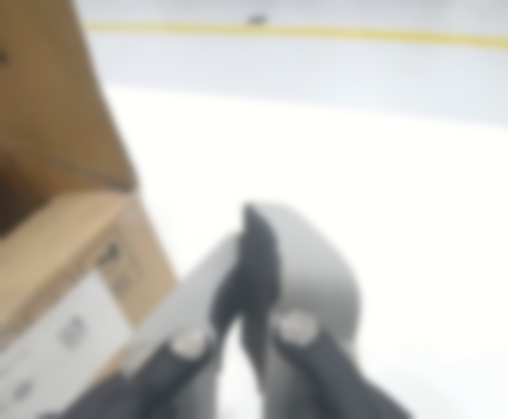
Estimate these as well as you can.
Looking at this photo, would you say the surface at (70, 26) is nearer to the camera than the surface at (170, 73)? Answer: yes
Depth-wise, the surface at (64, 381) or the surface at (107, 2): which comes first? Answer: surface at (64, 381)
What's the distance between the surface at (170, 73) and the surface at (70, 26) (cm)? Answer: 207.8
